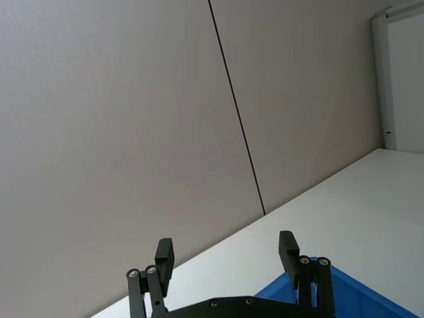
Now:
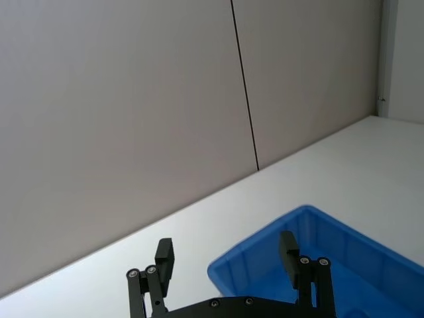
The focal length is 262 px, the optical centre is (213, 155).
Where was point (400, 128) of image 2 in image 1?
[410, 160]
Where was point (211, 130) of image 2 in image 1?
[212, 176]
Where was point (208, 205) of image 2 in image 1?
[213, 254]
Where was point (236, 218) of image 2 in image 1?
[242, 269]
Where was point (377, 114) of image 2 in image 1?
[385, 146]
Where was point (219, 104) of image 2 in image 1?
[218, 150]
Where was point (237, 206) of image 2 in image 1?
[243, 255]
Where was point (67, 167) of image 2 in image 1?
[67, 224]
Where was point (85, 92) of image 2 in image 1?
[85, 150]
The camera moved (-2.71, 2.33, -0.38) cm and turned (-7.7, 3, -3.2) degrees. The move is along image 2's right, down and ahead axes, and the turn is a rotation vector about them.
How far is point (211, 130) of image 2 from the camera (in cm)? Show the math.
Match in image 1: (212, 176)
Lens distortion: small
Corrected for the turn = (212, 176) rotated by (7.7, -3, 3.2) degrees = (198, 140)
Disparity in x = 198 − 211 = -13 px
Pixels from centre = 198 − 213 = -15 px
Depth = (focal length × move right − pixels from centre × move ahead) ÷ disparity = (262 × (-2.71) − (-15) × (-0.38)) ÷ (-13) = (-710.02 − 5.7) ÷ (-13) = -715.72 ÷ (-13) = 55.1 cm
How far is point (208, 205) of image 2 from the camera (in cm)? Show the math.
Match in image 1: (213, 254)
Lens distortion: small
Corrected for the turn = (213, 254) rotated by (7.7, -3, 3.2) degrees = (195, 215)
Disparity in x = 195 − 208 = -13 px
Pixels from centre = 195 − 213 = -18 px
Depth = (focal length × move right − pixels from centre × move ahead) ÷ disparity = (262 × (-2.71) − (-18) × (-0.38)) ÷ (-13) = (-710.02 − 6.84) ÷ (-13) = -716.86 ÷ (-13) = 55.1 cm
